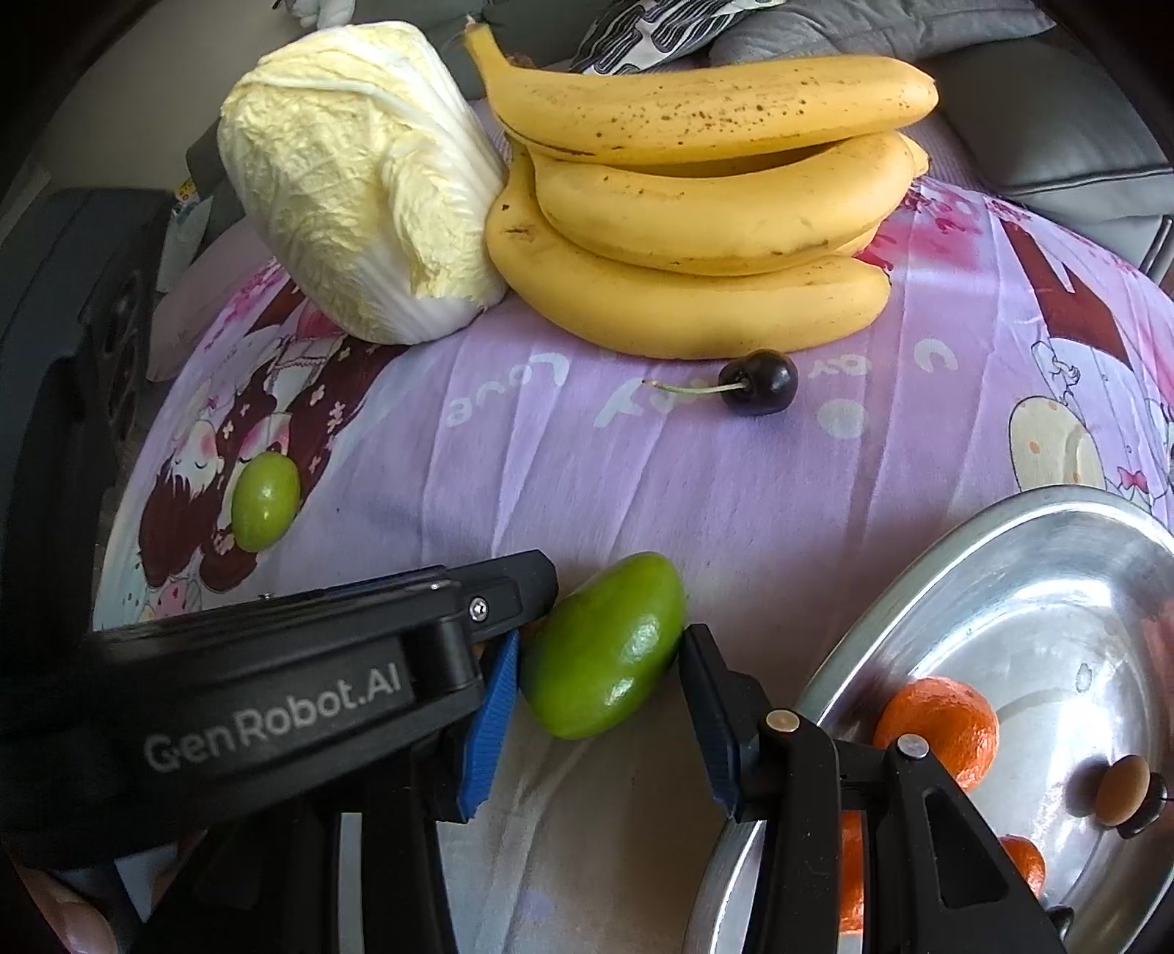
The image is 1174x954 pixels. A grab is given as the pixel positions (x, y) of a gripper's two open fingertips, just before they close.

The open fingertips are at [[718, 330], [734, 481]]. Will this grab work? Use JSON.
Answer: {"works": false, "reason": "blocked"}

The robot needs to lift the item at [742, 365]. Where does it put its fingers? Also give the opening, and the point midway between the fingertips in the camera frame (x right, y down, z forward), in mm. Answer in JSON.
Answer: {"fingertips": [[737, 353], [760, 442]], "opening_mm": 39, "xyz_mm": [52, -42, 144]}

